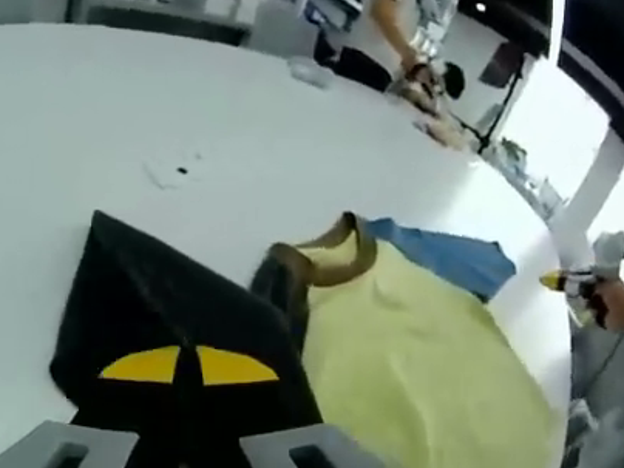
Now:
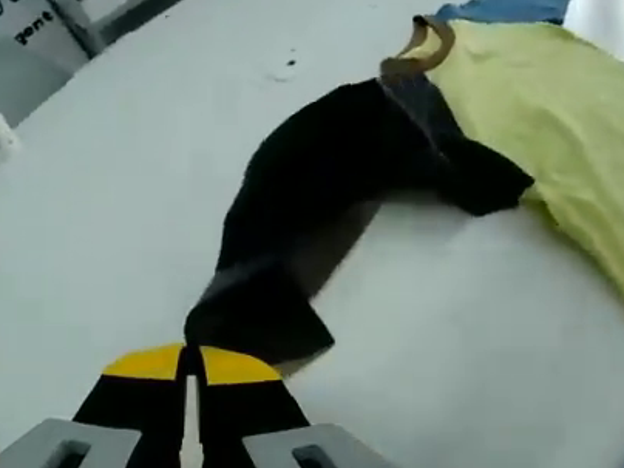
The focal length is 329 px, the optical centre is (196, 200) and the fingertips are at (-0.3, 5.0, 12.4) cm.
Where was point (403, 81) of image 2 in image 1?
[278, 282]
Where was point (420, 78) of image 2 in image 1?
[302, 288]
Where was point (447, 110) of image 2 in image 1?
[300, 341]
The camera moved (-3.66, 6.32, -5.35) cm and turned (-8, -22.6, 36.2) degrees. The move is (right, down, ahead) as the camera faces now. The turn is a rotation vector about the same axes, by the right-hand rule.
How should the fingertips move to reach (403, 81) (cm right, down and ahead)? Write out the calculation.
Match in image 1: (278, 282)
Lens distortion: too large to triangulate
Depth by eye ≈ 21.9 cm
Right of the camera ≈ 17.2 cm
Down from the camera ≈ -9.9 cm
Offset = (right, down, depth) − fingertips = (17.2, -9.9, 21.9) − (-0.3, 5.0, 12.4) = (17.5, -14.9, 9.5) cm
Between the fingers? no
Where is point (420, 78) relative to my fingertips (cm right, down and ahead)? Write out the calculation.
Match in image 1: (302, 288)
Lens distortion: too large to triangulate
Depth by eye ≈ 21.6 cm
Right of the camera ≈ 19.0 cm
Down from the camera ≈ -10.4 cm
Offset = (right, down, depth) − fingertips = (19.0, -10.4, 21.6) − (-0.3, 5.0, 12.4) = (19.3, -15.4, 9.2) cm
Between the fingers? no
